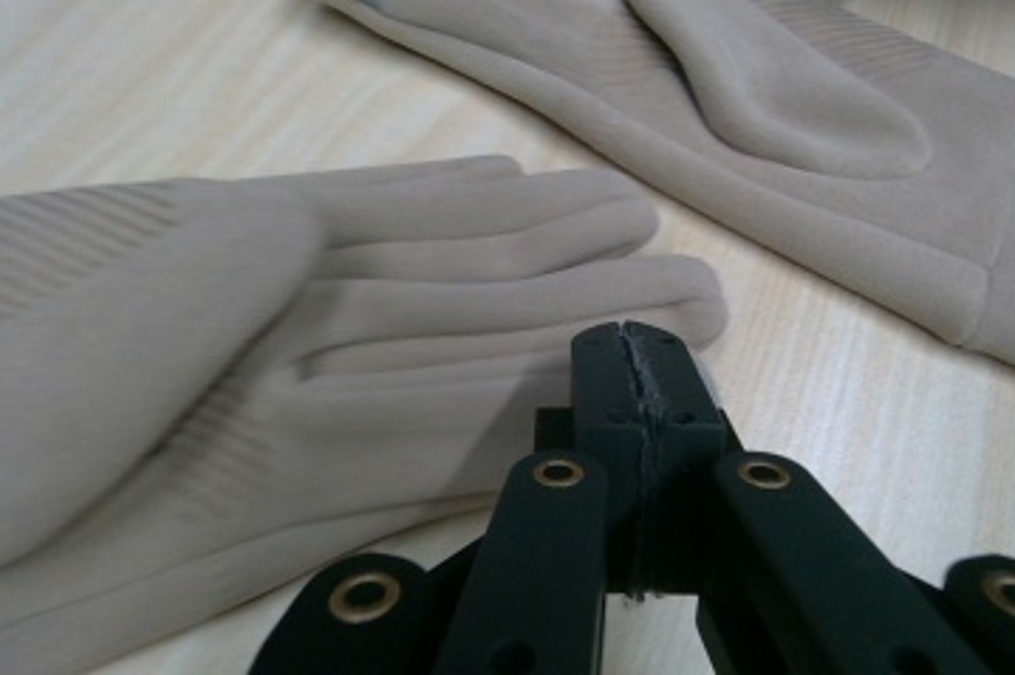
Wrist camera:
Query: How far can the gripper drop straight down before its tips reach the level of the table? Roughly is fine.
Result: 15 millimetres
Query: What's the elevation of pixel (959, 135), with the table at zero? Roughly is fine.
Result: 0 millimetres
